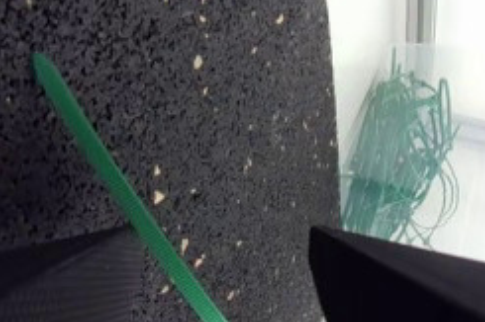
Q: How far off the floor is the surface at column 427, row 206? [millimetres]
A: Roughly 79 mm
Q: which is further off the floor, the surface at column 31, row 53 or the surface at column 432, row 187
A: The surface at column 432, row 187
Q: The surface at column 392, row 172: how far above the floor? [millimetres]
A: Roughly 41 mm
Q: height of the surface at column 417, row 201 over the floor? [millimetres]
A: Roughly 69 mm
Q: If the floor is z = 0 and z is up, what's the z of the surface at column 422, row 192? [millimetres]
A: Roughly 71 mm
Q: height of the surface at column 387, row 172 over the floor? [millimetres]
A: Roughly 37 mm
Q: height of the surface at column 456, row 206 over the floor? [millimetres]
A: Roughly 103 mm
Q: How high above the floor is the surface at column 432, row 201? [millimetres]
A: Roughly 82 mm
